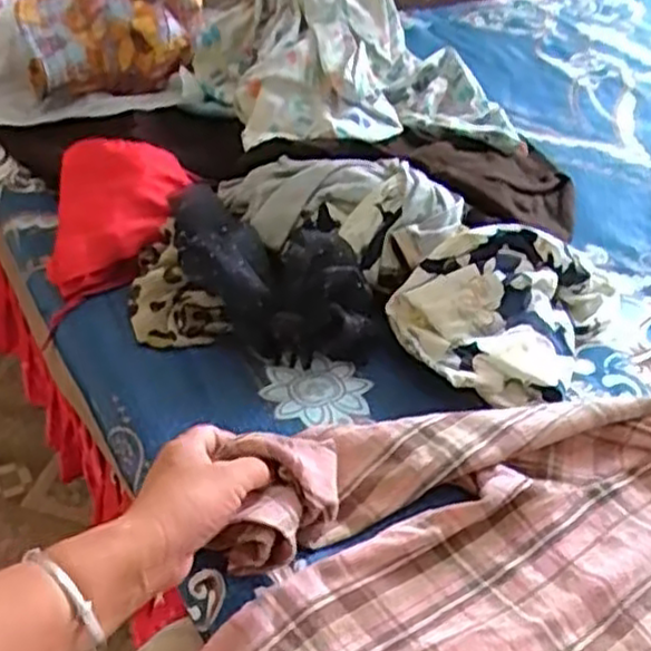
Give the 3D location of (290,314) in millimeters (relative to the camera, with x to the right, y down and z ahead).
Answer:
(-29, -9, 647)

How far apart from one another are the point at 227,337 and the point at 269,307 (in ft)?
0.18

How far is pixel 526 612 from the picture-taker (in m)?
0.49

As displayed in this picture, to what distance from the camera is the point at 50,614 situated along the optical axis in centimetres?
38.6

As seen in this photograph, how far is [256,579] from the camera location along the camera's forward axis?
19.82 inches

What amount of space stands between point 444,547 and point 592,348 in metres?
0.27

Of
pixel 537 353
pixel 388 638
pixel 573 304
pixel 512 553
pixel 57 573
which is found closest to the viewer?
pixel 57 573

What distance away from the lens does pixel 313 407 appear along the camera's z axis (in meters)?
0.63

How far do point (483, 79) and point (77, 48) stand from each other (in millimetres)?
524

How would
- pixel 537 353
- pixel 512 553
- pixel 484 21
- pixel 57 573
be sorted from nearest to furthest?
1. pixel 57 573
2. pixel 512 553
3. pixel 537 353
4. pixel 484 21

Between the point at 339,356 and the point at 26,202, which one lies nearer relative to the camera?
the point at 339,356

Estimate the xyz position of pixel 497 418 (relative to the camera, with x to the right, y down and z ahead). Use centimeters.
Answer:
(13.0, 7.0, 58.9)

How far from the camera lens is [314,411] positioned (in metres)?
0.63

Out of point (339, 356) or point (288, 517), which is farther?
point (339, 356)

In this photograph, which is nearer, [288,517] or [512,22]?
[288,517]

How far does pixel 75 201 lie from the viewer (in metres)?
0.73

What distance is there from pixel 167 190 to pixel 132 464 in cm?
27.8

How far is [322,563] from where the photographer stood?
503 mm

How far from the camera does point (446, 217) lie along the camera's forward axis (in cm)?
70.0

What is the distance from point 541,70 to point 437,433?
754mm

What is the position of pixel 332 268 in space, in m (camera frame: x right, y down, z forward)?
(0.006, -0.046, 0.629)

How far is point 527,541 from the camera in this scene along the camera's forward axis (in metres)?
0.54

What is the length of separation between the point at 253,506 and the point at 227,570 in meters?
0.05
